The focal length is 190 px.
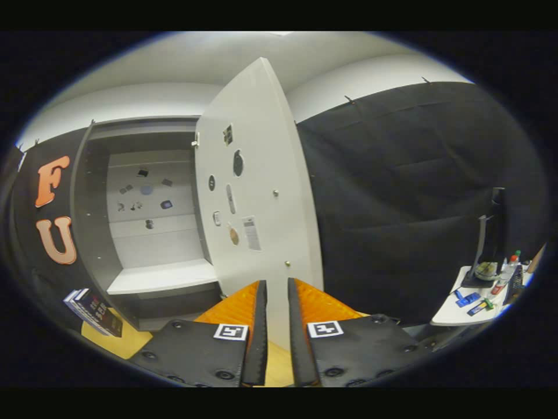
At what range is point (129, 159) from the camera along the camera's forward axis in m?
0.569

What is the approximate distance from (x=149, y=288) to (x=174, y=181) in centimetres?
49.1

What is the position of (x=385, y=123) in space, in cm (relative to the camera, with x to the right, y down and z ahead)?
(57.9, -54.0, 81.6)

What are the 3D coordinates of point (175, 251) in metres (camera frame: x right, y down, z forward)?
(-0.413, 0.190, 0.667)

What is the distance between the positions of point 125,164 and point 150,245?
0.391 meters

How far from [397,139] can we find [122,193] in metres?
1.286

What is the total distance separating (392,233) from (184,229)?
971mm

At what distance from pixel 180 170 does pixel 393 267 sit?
1156 mm

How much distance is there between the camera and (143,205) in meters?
0.605

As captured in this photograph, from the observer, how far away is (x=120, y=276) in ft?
1.463

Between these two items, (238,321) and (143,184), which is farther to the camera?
(143,184)

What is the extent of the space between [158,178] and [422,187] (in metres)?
1.183

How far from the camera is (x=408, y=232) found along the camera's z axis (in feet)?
2.580

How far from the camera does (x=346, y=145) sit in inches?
39.02

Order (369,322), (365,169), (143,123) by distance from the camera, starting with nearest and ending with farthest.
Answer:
(369,322)
(143,123)
(365,169)

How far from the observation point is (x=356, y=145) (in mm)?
949

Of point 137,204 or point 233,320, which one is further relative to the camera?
point 137,204

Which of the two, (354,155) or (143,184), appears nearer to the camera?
(143,184)

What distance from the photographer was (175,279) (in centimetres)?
47.5

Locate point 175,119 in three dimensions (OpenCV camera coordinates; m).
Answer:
(-0.356, -0.368, 0.524)

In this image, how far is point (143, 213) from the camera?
60.3cm

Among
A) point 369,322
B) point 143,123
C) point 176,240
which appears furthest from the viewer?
point 176,240

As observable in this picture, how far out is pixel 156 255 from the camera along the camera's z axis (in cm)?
61.4
